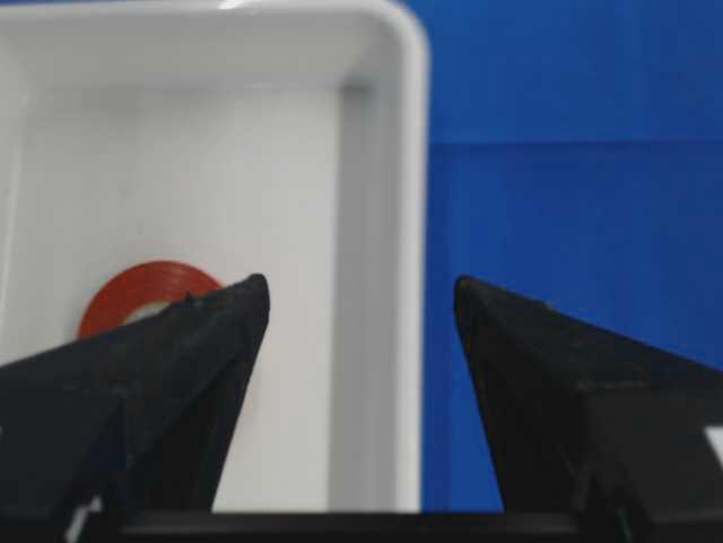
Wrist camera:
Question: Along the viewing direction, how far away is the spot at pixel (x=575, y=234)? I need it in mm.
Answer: About 334 mm.

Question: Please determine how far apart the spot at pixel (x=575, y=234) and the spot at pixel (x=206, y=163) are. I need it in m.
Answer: About 0.181 m.

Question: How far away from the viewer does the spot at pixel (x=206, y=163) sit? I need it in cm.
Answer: About 35.5 cm.

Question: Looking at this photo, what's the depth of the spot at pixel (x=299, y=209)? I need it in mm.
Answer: About 345 mm.

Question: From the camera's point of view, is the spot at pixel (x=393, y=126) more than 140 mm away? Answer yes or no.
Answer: Yes.

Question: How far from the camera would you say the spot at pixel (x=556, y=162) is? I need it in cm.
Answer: About 34.1 cm.

